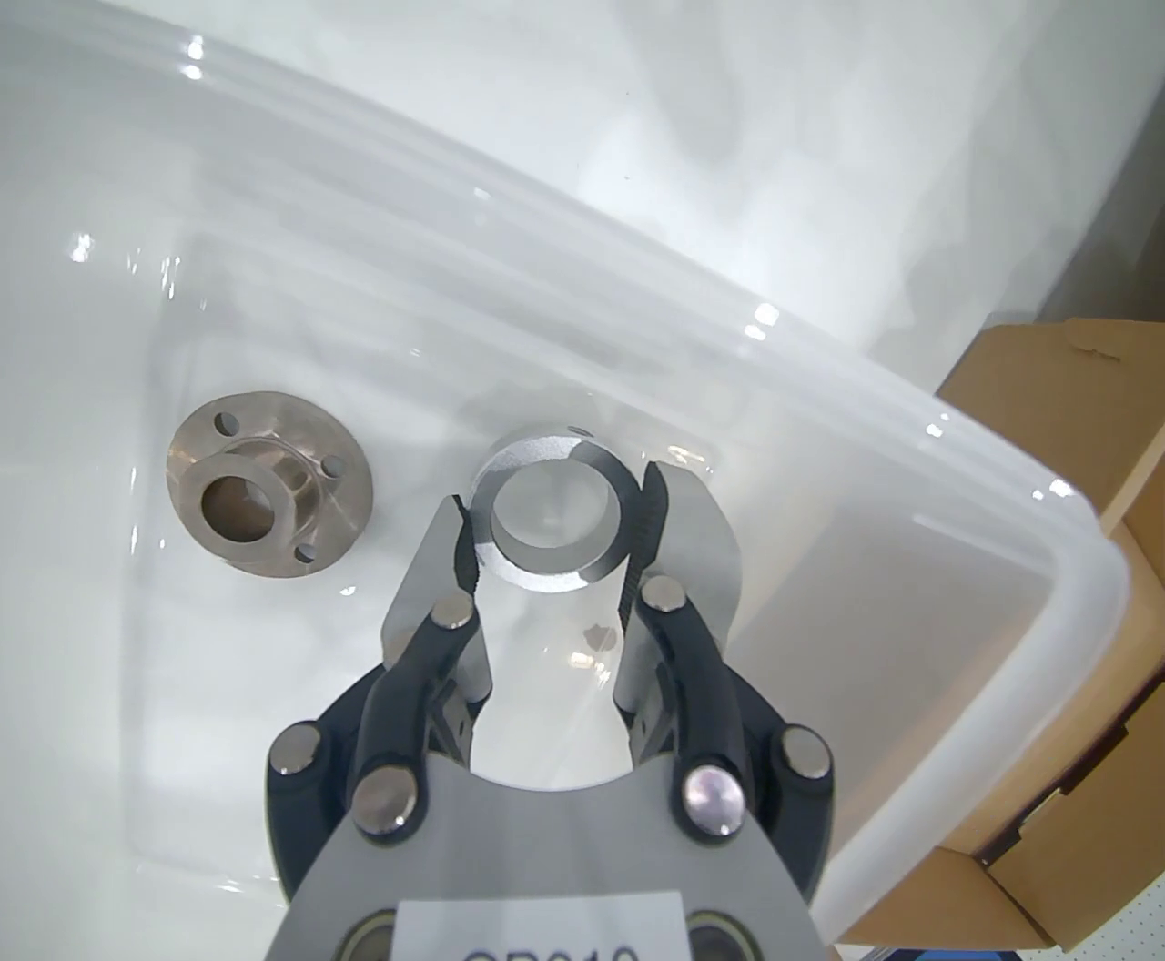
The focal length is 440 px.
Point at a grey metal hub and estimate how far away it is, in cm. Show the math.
Position in the image: (268, 481)
Edge pixels: (222, 557), (315, 406)
Apparent size = sqrt((315 - 222)^2 + (557 - 406)^2) = 177 px
Real size: about 5.0 cm
Depth = focal length * real size / apparent size = 440 * 5.0 / 177 = 12.4 cm
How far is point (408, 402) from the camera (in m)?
0.131
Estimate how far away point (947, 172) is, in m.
0.125
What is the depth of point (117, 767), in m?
0.164
